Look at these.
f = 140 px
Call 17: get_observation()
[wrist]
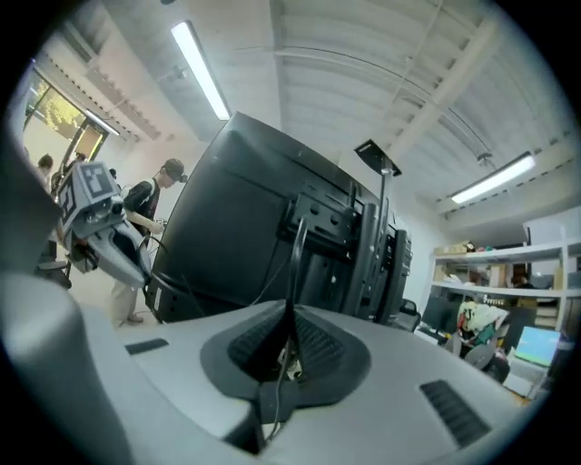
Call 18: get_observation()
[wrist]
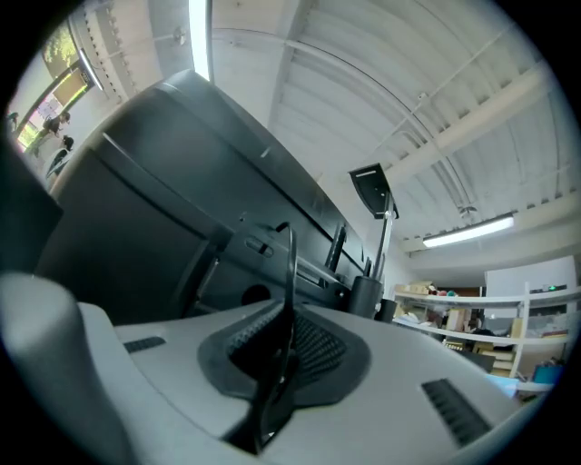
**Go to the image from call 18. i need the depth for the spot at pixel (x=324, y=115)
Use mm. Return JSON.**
{"answer_mm": 1122}

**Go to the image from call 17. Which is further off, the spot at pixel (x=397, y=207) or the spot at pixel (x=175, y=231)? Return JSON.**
{"answer": "spot at pixel (x=397, y=207)"}

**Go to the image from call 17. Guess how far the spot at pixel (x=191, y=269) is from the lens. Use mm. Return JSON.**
{"answer_mm": 296}

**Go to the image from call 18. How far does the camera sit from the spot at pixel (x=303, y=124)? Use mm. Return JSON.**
{"answer_mm": 1305}

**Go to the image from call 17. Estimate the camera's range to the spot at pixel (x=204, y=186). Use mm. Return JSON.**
{"answer_mm": 329}

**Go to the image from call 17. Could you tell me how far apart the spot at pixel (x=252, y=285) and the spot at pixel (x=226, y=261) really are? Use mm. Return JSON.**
{"answer_mm": 95}

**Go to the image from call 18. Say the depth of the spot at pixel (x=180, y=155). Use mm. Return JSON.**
{"answer_mm": 151}

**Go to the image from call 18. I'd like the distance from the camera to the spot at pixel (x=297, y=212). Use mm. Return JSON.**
{"answer_mm": 277}

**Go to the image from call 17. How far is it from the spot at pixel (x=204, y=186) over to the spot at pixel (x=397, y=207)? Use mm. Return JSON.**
{"answer_mm": 2487}

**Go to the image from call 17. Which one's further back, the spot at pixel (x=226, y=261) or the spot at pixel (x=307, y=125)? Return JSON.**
{"answer": "spot at pixel (x=307, y=125)"}

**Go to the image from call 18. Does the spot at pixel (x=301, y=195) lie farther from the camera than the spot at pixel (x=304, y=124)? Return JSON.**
{"answer": false}

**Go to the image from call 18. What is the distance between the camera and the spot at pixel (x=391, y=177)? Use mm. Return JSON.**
{"answer_mm": 1261}

